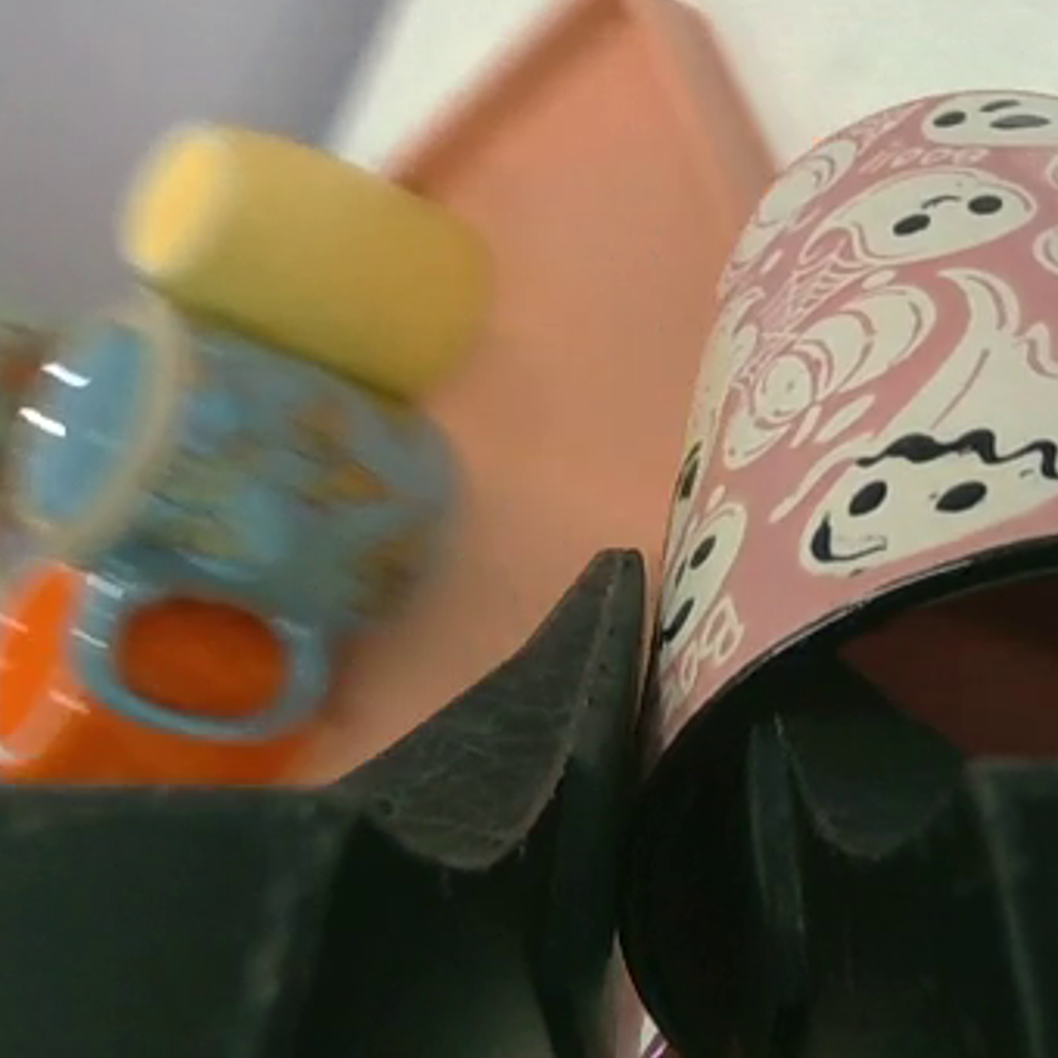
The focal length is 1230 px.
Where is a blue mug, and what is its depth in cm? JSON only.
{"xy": [191, 458], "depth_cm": 35.4}
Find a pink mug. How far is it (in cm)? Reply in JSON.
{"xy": [1040, 465], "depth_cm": 9.1}
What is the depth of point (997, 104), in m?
0.169
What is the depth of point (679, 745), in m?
0.096
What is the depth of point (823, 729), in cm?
9.1
